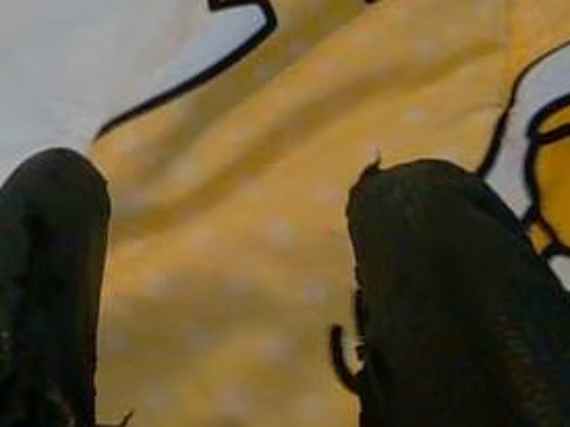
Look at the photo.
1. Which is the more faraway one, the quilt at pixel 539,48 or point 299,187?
the quilt at pixel 539,48
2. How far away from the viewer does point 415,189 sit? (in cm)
9.3 centimetres
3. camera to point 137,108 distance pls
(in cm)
35.5 centimetres
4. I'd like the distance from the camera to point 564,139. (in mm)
369 millimetres
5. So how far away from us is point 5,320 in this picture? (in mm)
68 millimetres
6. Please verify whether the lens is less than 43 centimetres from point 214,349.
yes
